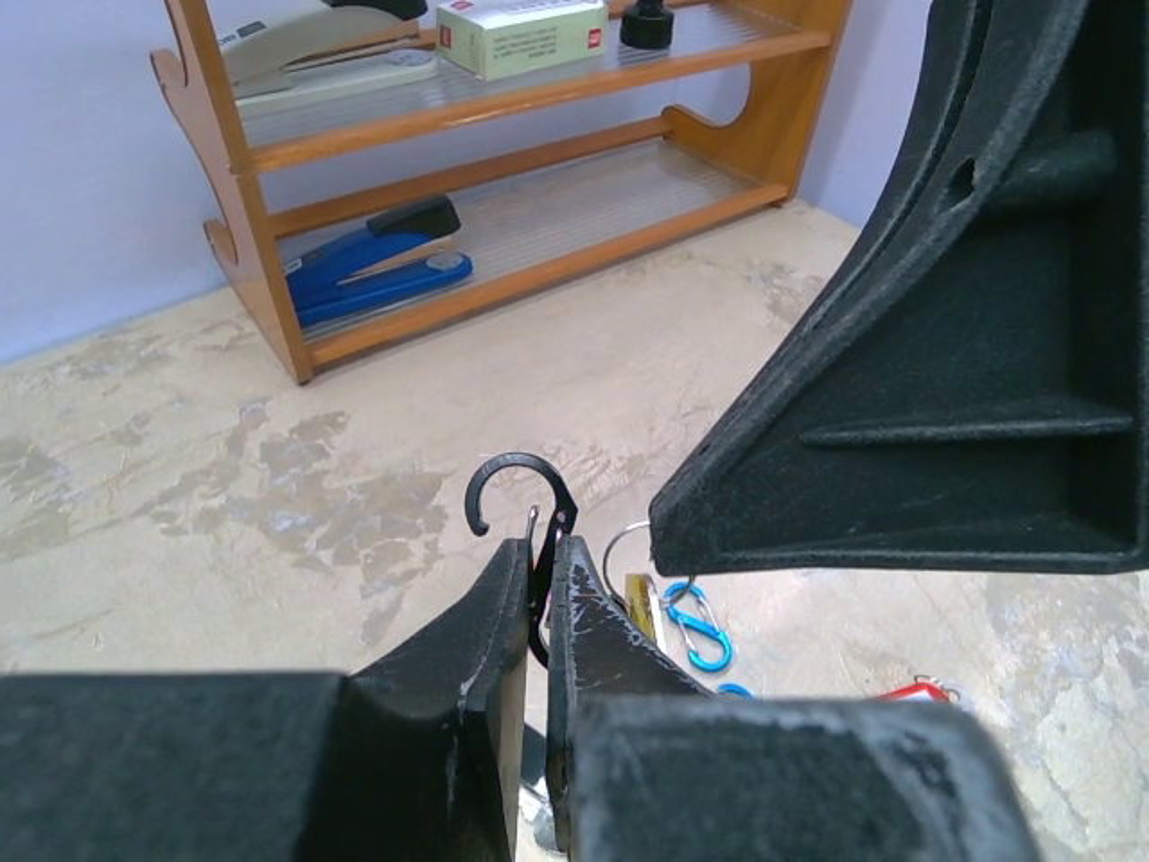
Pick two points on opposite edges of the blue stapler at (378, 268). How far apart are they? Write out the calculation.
Actual size ≈ 5.7 cm
Edges: (364, 227), (390, 303)
Apparent size = sqrt((390 - 364)^2 + (303 - 227)^2) = 80 px
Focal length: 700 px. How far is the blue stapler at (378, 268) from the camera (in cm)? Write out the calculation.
Depth = focal length * actual size / apparent size = 700 * 5.7 / 80 = 49.9 cm
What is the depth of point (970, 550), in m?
0.119
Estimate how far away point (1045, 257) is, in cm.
11.1
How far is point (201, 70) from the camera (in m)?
0.321
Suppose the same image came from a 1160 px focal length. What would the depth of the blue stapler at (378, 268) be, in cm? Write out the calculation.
Depth = focal length * actual size / apparent size = 1160 * 5.7 / 80 = 82.7 cm
